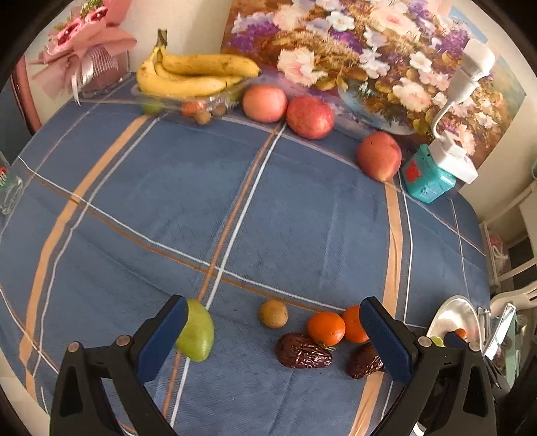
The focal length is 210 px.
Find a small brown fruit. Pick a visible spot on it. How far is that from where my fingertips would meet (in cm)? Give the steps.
Where the fingertips would meet: pixel (271, 289), depth ≈ 13.1 cm
Small brown fruit: pixel (273, 313), depth ≈ 16.7 cm
Ahead = object depth − fingertip depth = 16.7 − 13.1 = 3.6 cm
Right of the fingertips ≈ 0.2 cm
Down from the fingertips ≈ 3.2 cm
Distance = √(ahead² + right² + down²) = √(3.6² + 0.2² + 3.2²) = 4.8 cm
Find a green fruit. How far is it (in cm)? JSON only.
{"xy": [198, 332], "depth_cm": 13.8}
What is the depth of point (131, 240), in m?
0.179
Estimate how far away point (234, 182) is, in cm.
23.3
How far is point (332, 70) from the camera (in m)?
0.245
